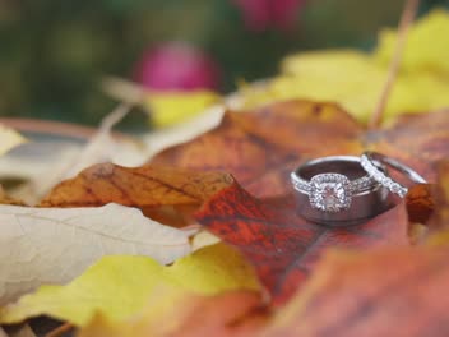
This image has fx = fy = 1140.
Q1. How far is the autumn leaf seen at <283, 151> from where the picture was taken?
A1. The camera is separated from the autumn leaf seen at <283, 151> by 29.9 centimeters.

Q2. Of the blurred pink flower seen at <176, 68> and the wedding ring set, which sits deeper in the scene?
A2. Ranking the blurred pink flower seen at <176, 68> and the wedding ring set by depth, the farther comes out as the blurred pink flower.

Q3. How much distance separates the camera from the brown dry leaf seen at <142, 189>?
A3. The brown dry leaf seen at <142, 189> sits 26.1 centimeters from the camera.

